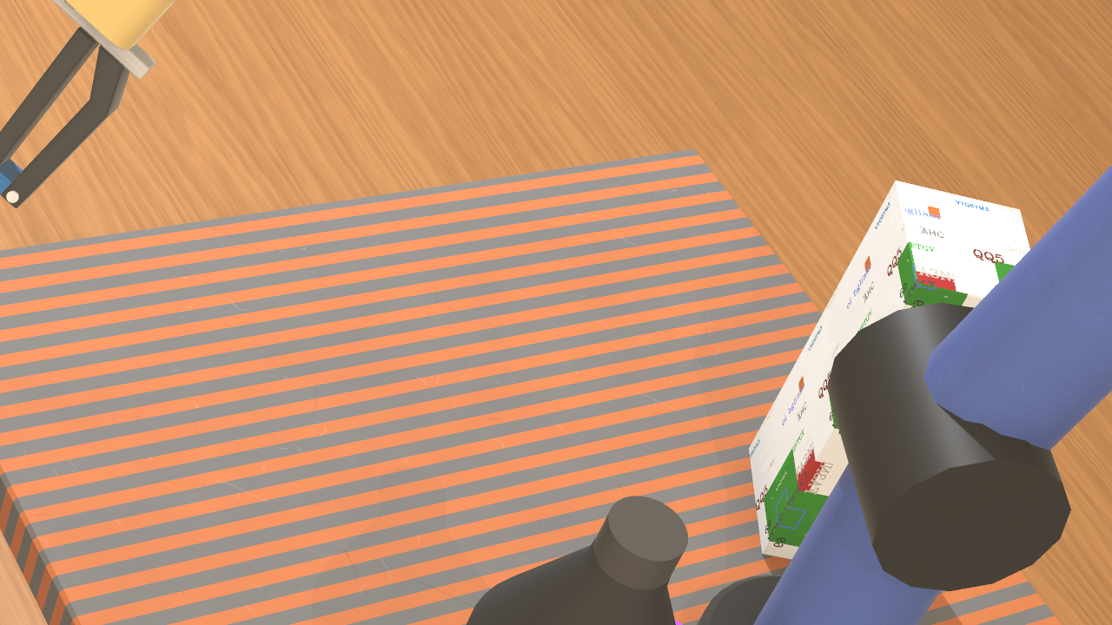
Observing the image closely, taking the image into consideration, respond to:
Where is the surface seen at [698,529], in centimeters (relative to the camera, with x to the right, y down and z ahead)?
(7.6, 11.7, 134.7)

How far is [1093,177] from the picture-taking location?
3061mm

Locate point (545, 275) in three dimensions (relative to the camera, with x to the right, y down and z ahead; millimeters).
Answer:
(-6, -21, 1456)

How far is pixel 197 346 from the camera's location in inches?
52.17

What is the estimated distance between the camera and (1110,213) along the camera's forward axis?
1047 millimetres

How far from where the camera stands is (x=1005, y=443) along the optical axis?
109.5 centimetres

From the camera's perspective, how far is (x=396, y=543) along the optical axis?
4.169 ft

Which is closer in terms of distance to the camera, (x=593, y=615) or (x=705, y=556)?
(x=593, y=615)

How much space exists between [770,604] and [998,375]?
0.204 metres

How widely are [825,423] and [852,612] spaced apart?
0.143 meters

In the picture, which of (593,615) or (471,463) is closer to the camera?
(593,615)

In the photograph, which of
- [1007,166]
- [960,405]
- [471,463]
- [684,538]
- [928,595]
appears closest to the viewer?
[684,538]

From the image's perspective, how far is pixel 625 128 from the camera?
9.280 ft

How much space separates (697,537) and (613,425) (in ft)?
0.274

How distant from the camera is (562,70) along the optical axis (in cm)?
286.8

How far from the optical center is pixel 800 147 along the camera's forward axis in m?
2.911

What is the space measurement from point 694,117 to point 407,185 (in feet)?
1.350

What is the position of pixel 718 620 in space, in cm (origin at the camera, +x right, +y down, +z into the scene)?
(8.1, 15.4, 125.5)

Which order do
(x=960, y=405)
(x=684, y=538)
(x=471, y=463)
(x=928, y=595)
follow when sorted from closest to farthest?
(x=684, y=538)
(x=960, y=405)
(x=928, y=595)
(x=471, y=463)

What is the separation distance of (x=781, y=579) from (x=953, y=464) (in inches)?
6.52

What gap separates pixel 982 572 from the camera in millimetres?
1141

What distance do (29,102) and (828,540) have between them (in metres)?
0.445

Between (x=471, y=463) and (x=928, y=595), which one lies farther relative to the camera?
(x=471, y=463)
